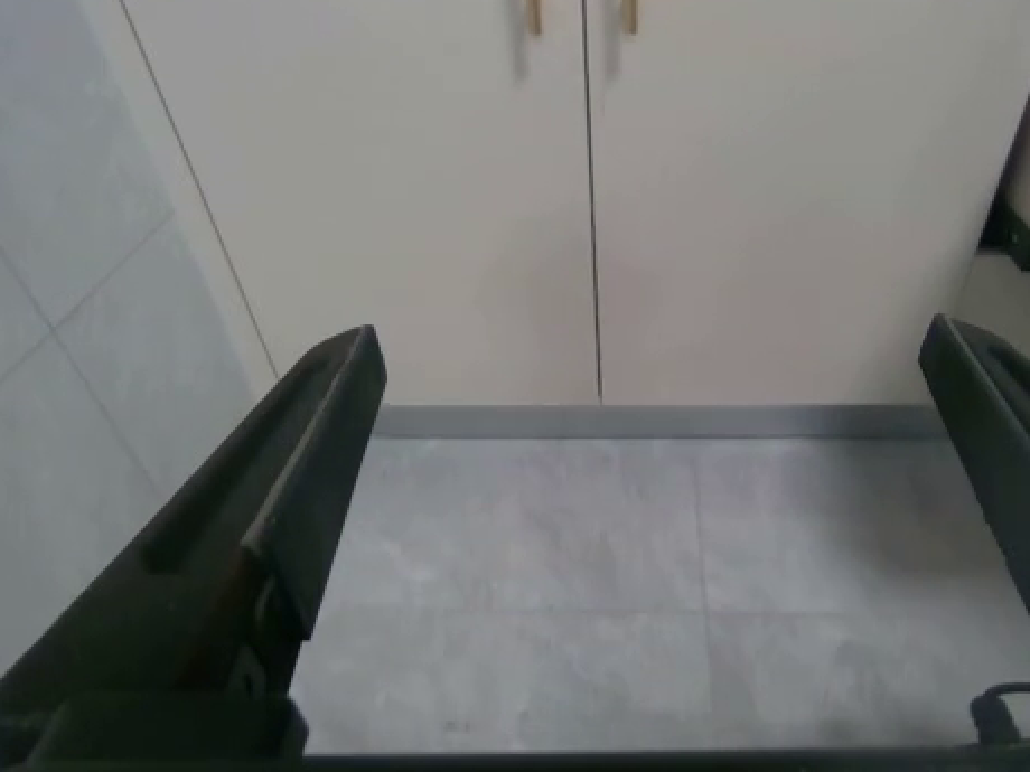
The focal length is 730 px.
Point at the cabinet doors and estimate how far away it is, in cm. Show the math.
Pixel: (576, 168)
Edge pixels: (198, 185), (587, 185)
Size in the image = 587 − 198 = 389 px
Physical size ≈ 40.5 cm
Depth = focal length × physical size ÷ size in the image = 730 × 40.5 ÷ 389 = 76.0 cm
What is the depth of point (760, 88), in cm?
68.6
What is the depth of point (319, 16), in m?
0.643
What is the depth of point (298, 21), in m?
0.646
